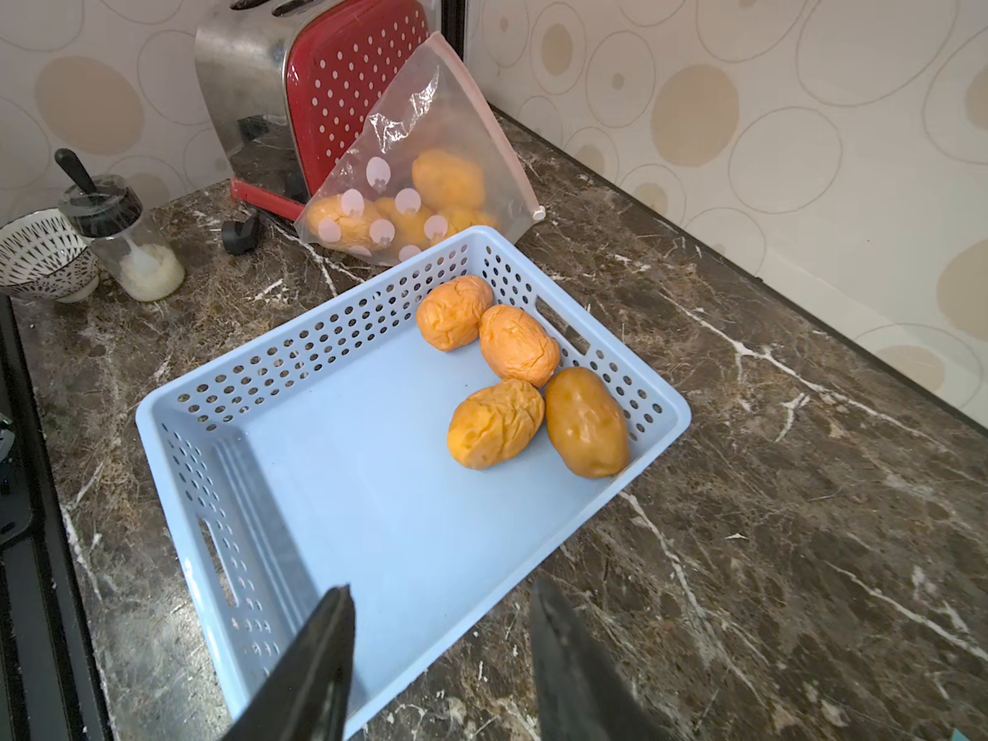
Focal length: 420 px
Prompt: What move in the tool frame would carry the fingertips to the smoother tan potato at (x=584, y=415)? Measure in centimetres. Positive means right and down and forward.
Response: 11.4, 9.3, 22.1

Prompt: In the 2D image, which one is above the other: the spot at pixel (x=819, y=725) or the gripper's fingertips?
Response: the gripper's fingertips

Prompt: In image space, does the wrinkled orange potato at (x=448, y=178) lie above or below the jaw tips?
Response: above

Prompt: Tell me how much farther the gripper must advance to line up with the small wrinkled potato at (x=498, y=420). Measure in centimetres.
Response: 21.8

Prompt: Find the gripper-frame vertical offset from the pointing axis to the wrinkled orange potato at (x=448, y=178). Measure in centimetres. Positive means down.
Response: -6.2

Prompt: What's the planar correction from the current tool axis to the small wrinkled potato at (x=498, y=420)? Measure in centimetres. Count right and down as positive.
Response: 4.4, 9.6

